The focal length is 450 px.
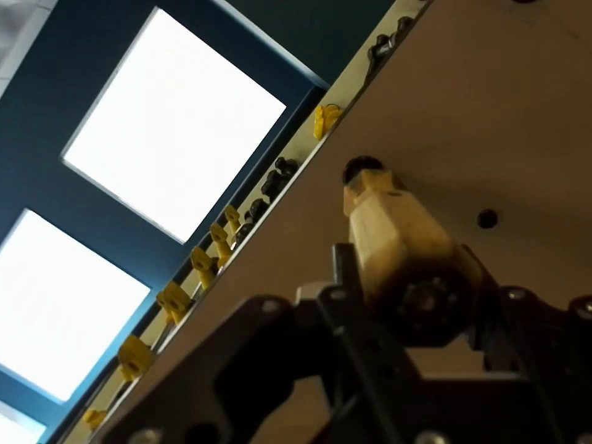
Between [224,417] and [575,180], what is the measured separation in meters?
0.281

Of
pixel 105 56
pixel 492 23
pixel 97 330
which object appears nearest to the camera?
pixel 492 23

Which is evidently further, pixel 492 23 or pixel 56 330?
pixel 56 330

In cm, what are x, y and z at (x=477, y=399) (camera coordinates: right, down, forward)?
(3.6, 3.5, 8.8)

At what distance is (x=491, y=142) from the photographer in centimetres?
27.7

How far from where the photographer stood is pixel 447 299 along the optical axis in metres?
0.125

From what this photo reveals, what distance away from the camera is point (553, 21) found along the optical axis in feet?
0.836

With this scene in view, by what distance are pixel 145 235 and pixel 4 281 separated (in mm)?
1052

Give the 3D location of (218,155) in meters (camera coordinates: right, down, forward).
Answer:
(-0.497, -0.433, 2.952)

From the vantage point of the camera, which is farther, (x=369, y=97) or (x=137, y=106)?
(x=137, y=106)

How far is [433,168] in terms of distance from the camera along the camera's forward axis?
285 mm

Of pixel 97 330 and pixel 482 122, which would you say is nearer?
pixel 482 122

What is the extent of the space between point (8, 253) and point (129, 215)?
890mm

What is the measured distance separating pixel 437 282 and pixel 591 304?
0.041 meters

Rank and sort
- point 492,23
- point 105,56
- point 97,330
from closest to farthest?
point 492,23
point 105,56
point 97,330

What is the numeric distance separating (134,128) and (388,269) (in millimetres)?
3054

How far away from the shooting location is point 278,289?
0.316m

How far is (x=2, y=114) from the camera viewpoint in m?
2.948

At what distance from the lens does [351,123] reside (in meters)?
0.281

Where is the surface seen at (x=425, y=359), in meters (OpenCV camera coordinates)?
(0.096, 0.102, 0.331)

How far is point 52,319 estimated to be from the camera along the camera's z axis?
3293 mm

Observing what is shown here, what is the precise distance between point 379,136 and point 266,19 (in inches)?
72.37

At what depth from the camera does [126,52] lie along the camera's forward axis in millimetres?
2816
